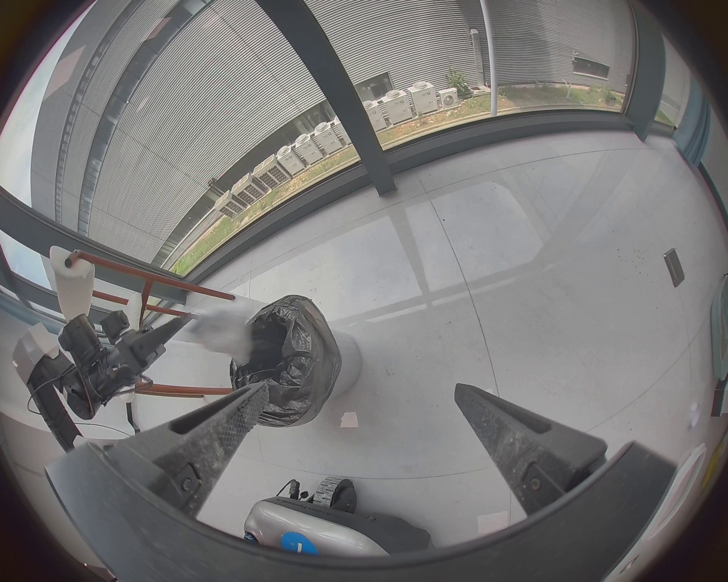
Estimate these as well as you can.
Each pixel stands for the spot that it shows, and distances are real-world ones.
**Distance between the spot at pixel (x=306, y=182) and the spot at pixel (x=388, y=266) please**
Taking depth into account, the spot at pixel (x=306, y=182) and the spot at pixel (x=388, y=266) are 18.5 inches apart.

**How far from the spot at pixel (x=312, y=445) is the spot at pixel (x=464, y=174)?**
The straight-line distance between the spot at pixel (x=464, y=174) and the spot at pixel (x=312, y=445) is 38.2 inches.

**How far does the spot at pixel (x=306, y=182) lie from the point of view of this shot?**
From the look of it, the spot at pixel (x=306, y=182) is 26.8 inches from the camera.

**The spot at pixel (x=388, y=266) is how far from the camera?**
The spot at pixel (x=388, y=266) is at a depth of 21.9 inches.

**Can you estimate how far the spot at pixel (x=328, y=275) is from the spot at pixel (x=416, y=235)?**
A straight line from the spot at pixel (x=416, y=235) to the spot at pixel (x=328, y=275) would be 11.9 inches long.

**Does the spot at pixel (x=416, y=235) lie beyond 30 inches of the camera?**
no

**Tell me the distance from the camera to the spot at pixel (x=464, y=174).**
From the look of it, the spot at pixel (x=464, y=174) is 20.7 inches from the camera.

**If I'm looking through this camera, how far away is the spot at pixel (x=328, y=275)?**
From the viewpoint of this photo, the spot at pixel (x=328, y=275) is 24.9 inches away.

